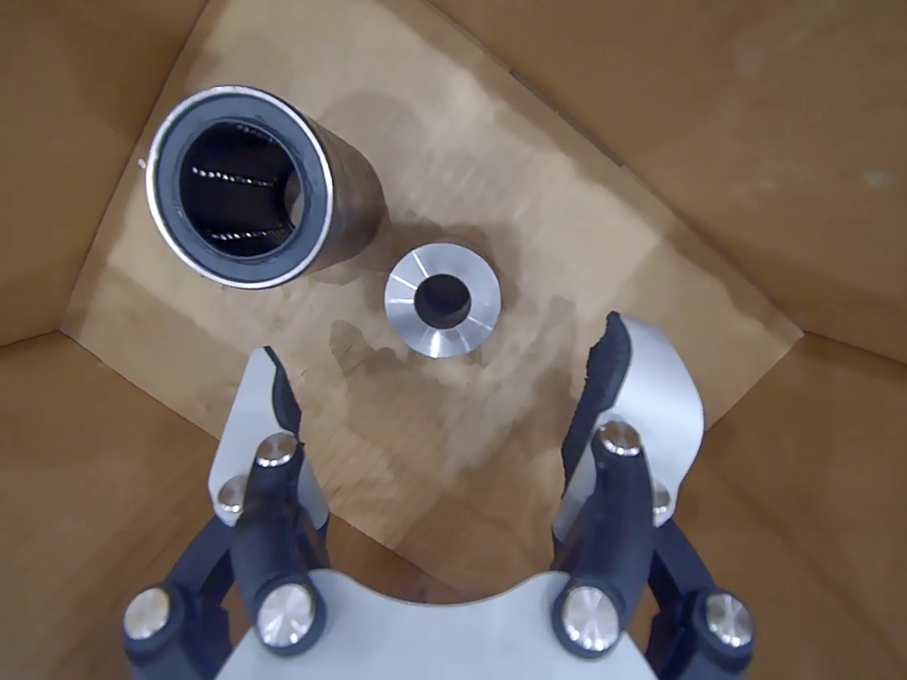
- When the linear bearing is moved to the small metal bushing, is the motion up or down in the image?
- down
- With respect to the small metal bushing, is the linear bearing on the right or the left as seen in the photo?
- left
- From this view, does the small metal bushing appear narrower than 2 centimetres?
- no
